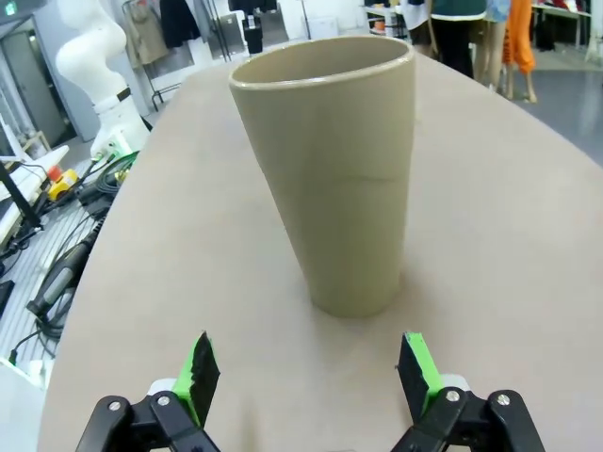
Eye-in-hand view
From the camera's viewpoint, the farther of pixel (x=179, y=261) and pixel (x=184, y=24) is pixel (x=184, y=24).
The distance from the camera to pixel (x=24, y=284) is 22.2 inches.
Looking through the camera, pixel (x=345, y=118) is about 4.7 inches away.
Pixel (x=188, y=33) sits 128.7 inches from the camera.
The depth of pixel (x=348, y=24) is 138.3 inches.
In camera coordinates, pixel (x=228, y=435) has a depth of 6.9 inches.
The segment joining pixel (x=228, y=435) and pixel (x=179, y=261) has a length of 6.6 inches.
